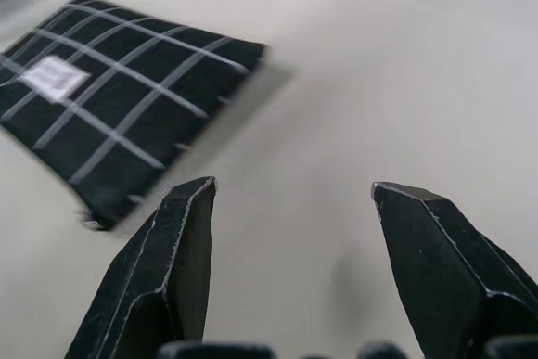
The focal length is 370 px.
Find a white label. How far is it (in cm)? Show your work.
Location: (52, 78)
Opposite edges: (40, 95), (65, 62)
Size in the image = sqrt((65 - 40)^2 + (95 - 62)^2) = 41 px
Actual size ≈ 2.8 cm
Depth = focal length * actual size / size in the image = 370 * 2.8 / 41 = 25.3 cm
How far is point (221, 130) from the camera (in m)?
0.212
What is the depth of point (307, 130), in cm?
19.7
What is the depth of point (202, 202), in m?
0.084
